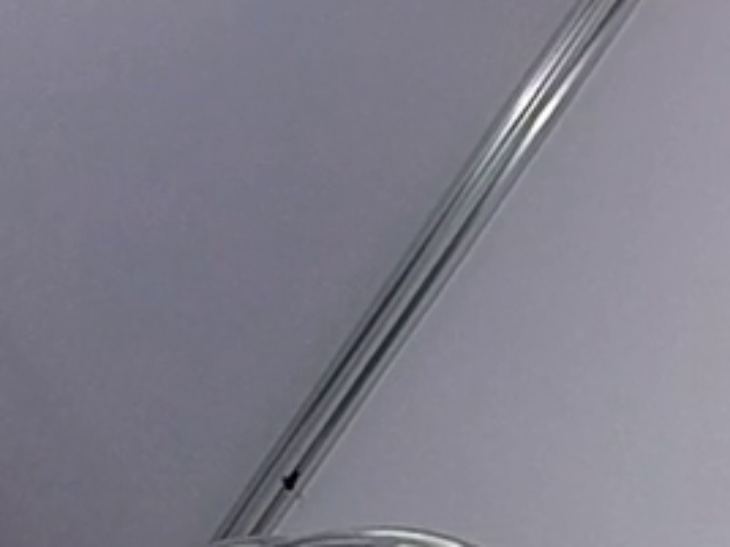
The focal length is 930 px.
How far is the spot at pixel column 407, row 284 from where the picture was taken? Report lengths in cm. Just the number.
79.3
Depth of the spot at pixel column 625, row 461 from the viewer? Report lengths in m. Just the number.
0.597
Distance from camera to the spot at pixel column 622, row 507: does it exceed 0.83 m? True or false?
false
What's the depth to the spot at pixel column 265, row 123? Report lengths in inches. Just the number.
27.2
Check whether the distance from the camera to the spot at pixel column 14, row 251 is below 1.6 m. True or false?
true
